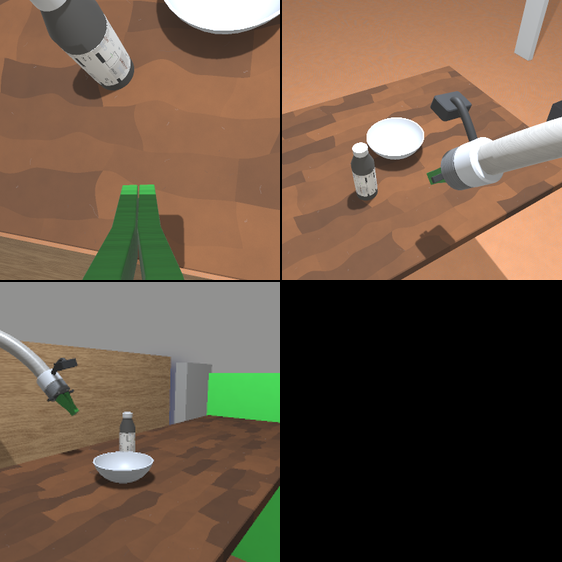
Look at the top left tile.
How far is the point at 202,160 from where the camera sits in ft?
0.836

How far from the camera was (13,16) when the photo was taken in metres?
0.356

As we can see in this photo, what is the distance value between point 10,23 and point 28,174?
0.702ft

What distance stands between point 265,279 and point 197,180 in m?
0.107

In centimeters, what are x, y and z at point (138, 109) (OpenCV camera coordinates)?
(-0.2, -3.5, 28.3)

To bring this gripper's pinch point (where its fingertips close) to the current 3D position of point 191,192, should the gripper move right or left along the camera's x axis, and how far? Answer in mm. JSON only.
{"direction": "right", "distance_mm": 53}

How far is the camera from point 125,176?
0.273m

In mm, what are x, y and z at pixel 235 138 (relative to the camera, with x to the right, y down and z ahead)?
(98, -2, 250)

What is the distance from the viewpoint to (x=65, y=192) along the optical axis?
288mm

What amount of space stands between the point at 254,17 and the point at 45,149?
0.278 m

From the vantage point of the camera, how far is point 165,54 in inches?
11.28

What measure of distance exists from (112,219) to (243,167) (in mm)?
147

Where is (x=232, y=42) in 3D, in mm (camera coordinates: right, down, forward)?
(103, -107, 268)

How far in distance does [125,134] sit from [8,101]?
167mm

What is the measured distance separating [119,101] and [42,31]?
154 millimetres

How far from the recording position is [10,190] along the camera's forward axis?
1.009 ft

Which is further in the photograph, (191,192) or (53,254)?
(53,254)

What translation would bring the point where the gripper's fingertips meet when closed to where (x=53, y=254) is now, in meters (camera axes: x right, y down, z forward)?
(-0.389, 0.484, 1.015)

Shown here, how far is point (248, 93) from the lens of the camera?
254 millimetres

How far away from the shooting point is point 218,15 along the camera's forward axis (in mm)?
274

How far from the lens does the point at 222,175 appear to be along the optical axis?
24.7 centimetres
